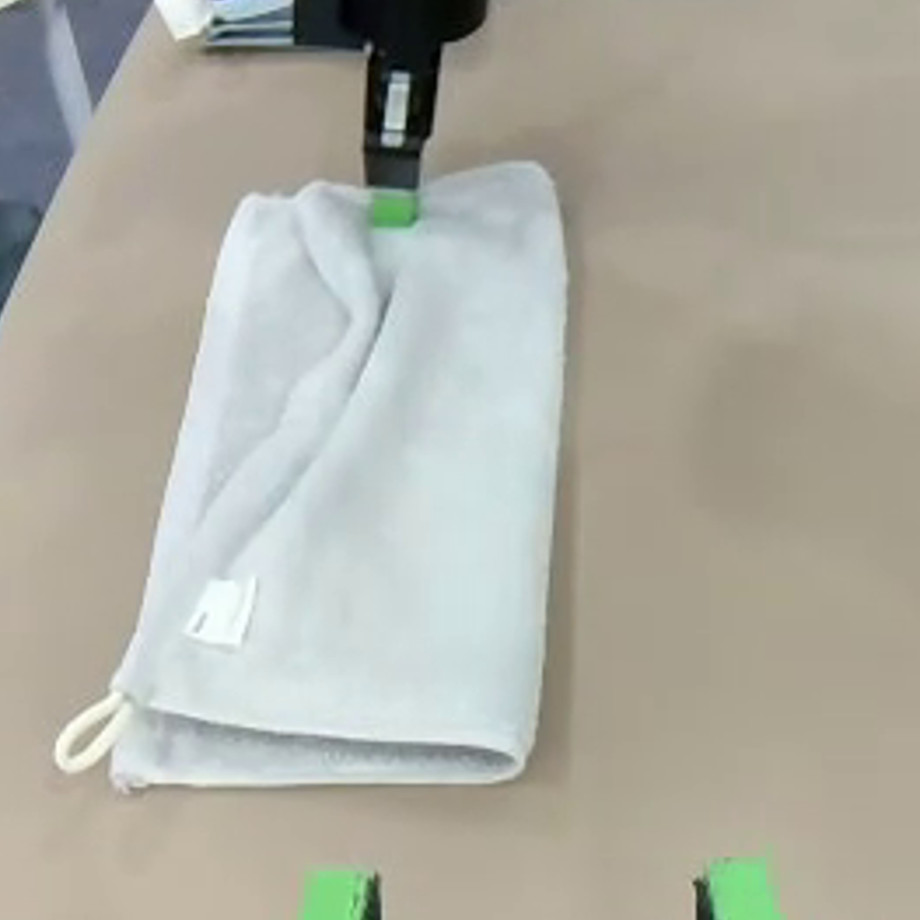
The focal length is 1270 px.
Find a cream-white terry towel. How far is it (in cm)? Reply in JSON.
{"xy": [344, 610], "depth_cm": 51.6}
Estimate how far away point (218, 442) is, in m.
0.570
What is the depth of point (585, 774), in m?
0.473
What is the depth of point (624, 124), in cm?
70.7
